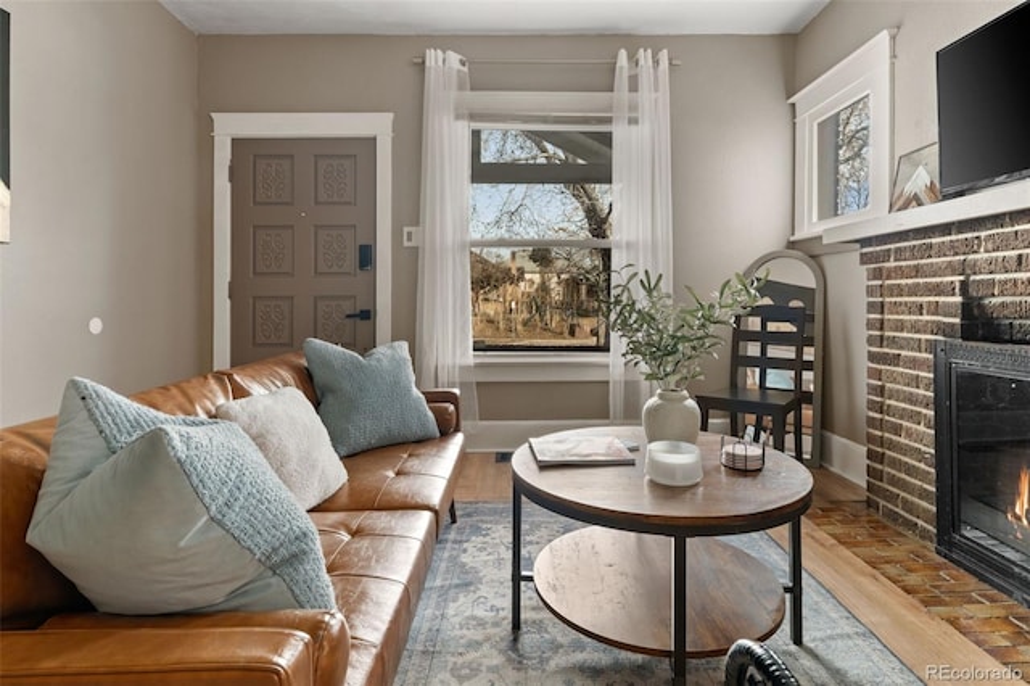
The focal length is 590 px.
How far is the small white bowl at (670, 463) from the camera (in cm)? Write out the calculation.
Opposite edges: (645, 463), (702, 463)
Actual span ≈ 15.1 cm
Span in the image = 702 − 645 = 57 px
Distance from the camera = focal length × actual span / span in the image = 590 × 15.1 / 57 = 156.3 cm
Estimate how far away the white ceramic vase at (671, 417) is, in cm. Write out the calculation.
Opposite edges: (641, 416), (700, 416)
Actual span ≈ 18.5 cm
Span in the image = 700 − 641 = 59 px
Distance from the camera = focal length × actual span / span in the image = 590 × 18.5 / 59 = 185.0 cm
